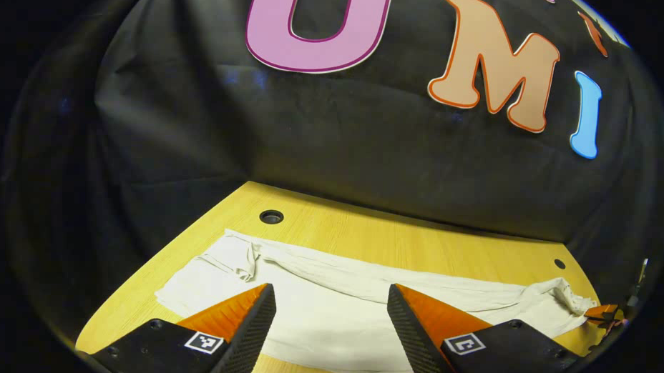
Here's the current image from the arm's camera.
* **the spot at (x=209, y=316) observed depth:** 3.4 inches
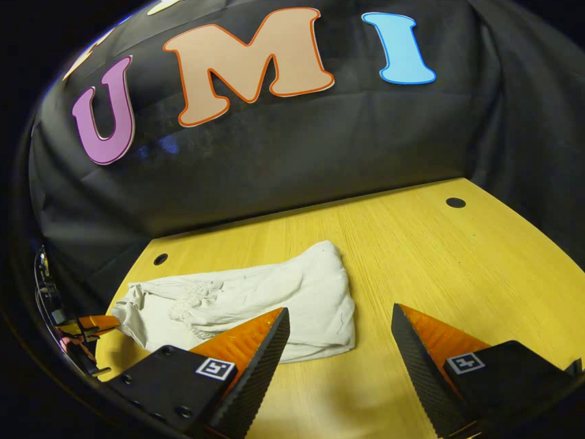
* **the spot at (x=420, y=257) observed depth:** 13.8 inches
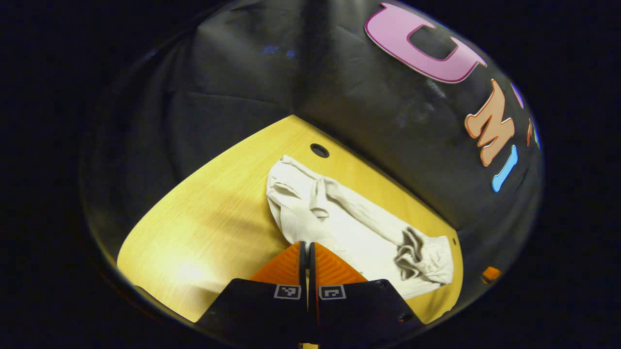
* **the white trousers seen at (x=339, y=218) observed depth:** 8.7 inches
